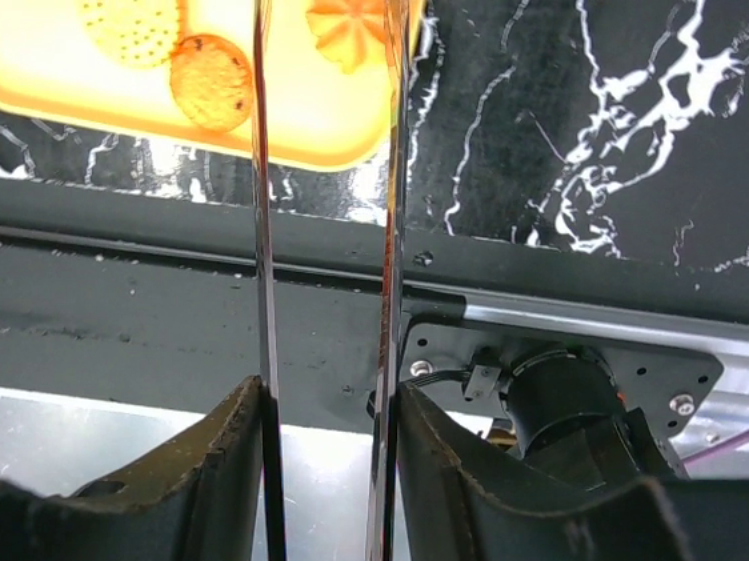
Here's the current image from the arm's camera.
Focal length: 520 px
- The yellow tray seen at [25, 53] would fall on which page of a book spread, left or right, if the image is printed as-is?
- Left.
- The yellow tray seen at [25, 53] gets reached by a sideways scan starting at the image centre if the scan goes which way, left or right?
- Left.
